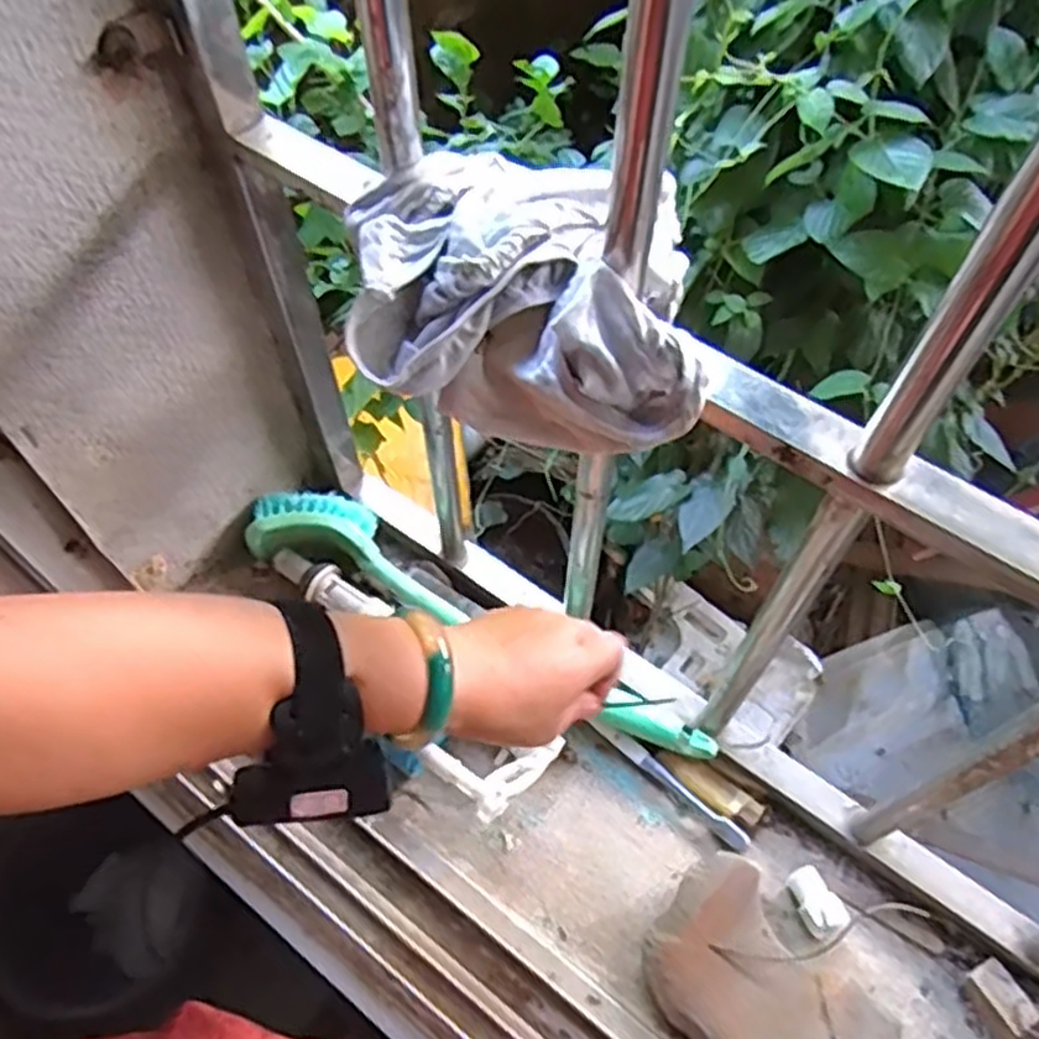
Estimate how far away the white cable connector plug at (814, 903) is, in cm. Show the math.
Opposite edges: (793, 871), (838, 934)
Real size across the view ≈ 5.1 cm
Size in the image = sqrt((838 - 793)^2 + (934 - 871)^2) = 77 px
Focal length ≈ 840 px
Distance from the camera = focal length * real size / size in the image = 840 * 5.1 / 77 = 55.6 cm
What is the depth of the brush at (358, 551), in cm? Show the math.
Opposite edges: (251, 521), (713, 740)
Real size across the view ≈ 38.4 cm
Size in the image = sqrt((713 - 251)^2 + (740 - 521)^2) = 511 px
Distance from the camera = focal length * real size / size in the image = 840 * 38.4 / 511 = 63.1 cm
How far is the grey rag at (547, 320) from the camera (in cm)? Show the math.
Opposite edges: (347, 353), (696, 353)
Real size across the view ≈ 15.2 cm
Size in the image = 696 - 347 = 349 px
Distance from the camera = focal length * real size / size in the image = 840 * 15.2 / 349 = 36.6 cm
